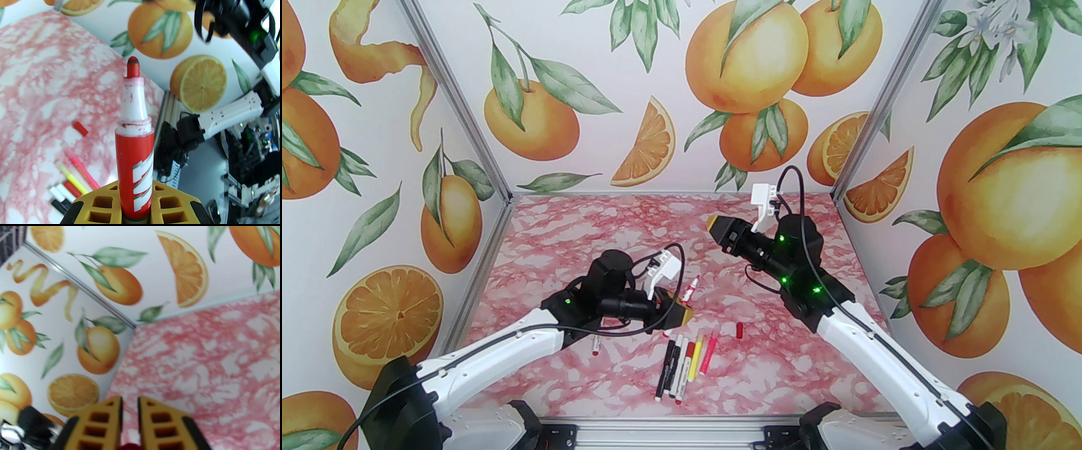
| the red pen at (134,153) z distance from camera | 5.0 cm |
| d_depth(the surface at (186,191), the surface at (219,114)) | 8.6 cm |
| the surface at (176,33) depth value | 51.1 cm |
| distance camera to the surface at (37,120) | 26.6 cm |
